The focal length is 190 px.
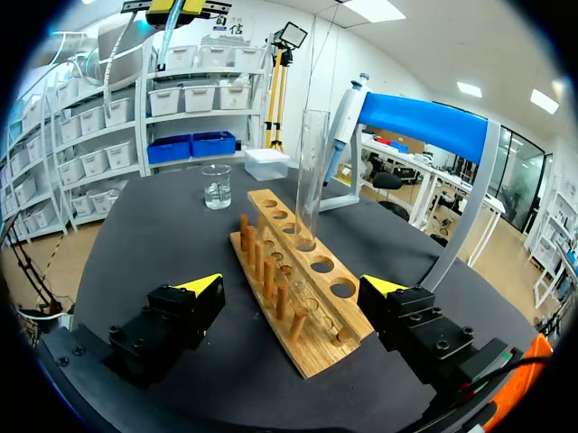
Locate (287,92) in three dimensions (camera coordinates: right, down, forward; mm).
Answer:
(-70, -1539, 2142)

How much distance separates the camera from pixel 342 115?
0.30 meters

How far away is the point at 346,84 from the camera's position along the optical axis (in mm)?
2488

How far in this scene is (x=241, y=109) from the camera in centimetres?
153.6

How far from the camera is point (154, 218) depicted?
0.33 metres

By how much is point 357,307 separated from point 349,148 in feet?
10.53

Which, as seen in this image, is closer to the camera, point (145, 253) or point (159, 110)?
point (145, 253)

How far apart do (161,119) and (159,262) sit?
1573 mm

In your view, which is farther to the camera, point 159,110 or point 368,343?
point 159,110

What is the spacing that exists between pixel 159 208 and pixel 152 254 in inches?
6.35

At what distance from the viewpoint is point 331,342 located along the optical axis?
0.16 metres

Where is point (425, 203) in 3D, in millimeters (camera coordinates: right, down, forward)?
(1251, -68, 1481)

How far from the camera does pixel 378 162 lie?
296.9 centimetres

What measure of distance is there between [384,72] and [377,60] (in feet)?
1.02

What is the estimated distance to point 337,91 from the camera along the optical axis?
248.6 cm

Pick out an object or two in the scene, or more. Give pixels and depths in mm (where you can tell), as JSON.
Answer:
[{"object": "tube", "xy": [311, 171], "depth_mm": 154}, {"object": "white box", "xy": [266, 162], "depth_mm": 521}, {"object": "pipette", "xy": [342, 127], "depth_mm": 299}, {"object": "rack", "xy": [311, 311]}, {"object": "beaker", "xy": [216, 187]}]

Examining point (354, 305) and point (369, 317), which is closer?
point (369, 317)

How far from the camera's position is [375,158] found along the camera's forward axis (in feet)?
9.82
